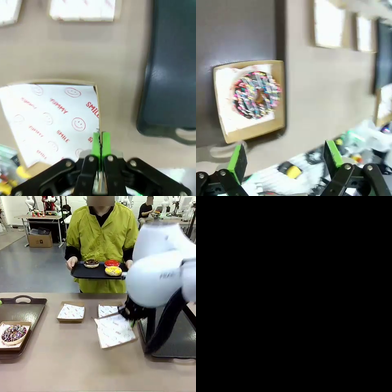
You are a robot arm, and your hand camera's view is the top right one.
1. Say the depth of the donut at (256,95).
269 millimetres
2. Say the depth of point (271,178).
564 millimetres
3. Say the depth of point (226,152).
291 millimetres
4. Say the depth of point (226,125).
249 millimetres
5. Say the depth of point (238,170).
111 millimetres
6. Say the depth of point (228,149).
294 millimetres
